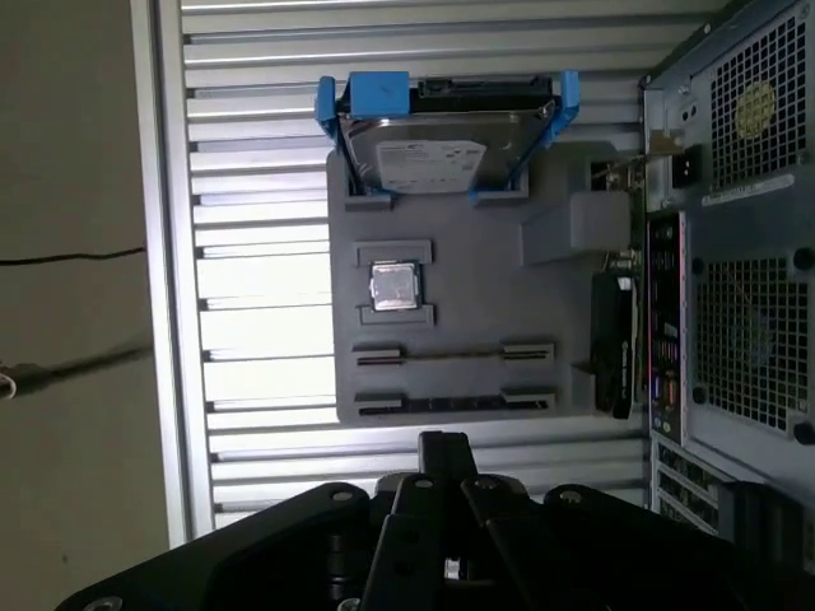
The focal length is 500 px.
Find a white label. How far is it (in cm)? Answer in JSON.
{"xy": [414, 166], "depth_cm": 29.4}
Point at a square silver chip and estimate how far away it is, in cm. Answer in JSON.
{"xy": [395, 279], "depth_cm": 36.2}
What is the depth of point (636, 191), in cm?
30.3
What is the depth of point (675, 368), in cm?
34.1
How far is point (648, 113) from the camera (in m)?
0.37
